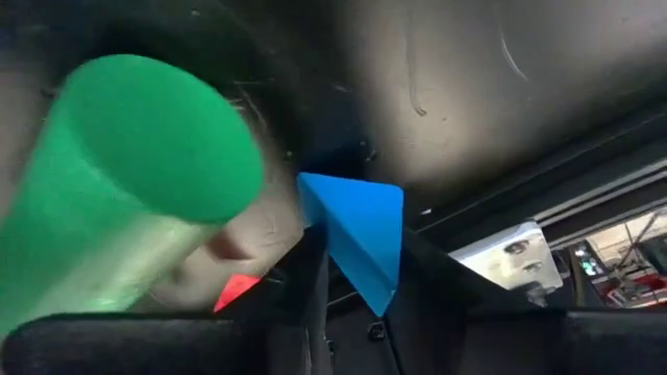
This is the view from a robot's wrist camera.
Find the distance between pixel 479,224 and the camera. (Unit: millimeters) Format: JSON
Answer: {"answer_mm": 142}
Find the distance between pixel 288,208 and the camera. (Unit: millimeters) Format: JSON
Answer: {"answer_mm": 118}
Find the distance between pixel 230,82 and the camera. (Unit: millimeters) Format: JSON
Answer: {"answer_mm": 75}
Find the distance between pixel 384,190 and the camera. (Unit: millimeters) Format: JSON
Answer: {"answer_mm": 97}
Find the distance between pixel 443,34 and the camera. (Unit: millimeters) Format: JSON
Answer: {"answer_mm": 77}
